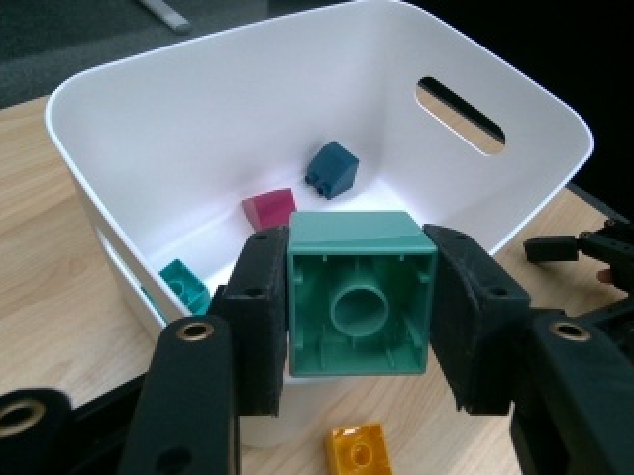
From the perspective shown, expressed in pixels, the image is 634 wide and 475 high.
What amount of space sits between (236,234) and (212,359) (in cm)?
27.2

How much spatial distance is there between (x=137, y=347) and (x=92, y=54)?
1509 mm

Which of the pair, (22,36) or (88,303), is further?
(22,36)

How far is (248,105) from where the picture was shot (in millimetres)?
288

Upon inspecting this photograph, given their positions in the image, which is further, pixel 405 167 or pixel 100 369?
pixel 405 167

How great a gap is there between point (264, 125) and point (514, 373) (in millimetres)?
270

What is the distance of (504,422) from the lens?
29.4 centimetres

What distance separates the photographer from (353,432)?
0.25 m

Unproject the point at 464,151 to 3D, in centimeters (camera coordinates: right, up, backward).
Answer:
(11.2, 6.5, -32.7)

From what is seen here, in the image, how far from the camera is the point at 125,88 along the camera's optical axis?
0.21 meters

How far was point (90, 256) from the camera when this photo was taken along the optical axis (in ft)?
0.99

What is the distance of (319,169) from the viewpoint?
14.35 inches

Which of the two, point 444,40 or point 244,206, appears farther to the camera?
point 244,206

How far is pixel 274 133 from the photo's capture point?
32.8 cm

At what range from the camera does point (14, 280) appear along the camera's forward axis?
11.11 inches

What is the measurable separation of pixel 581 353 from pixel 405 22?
0.989 feet

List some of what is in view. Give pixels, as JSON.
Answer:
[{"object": "teal block", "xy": [359, 293]}]

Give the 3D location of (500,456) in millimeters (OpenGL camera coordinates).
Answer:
(120, -143, -280)
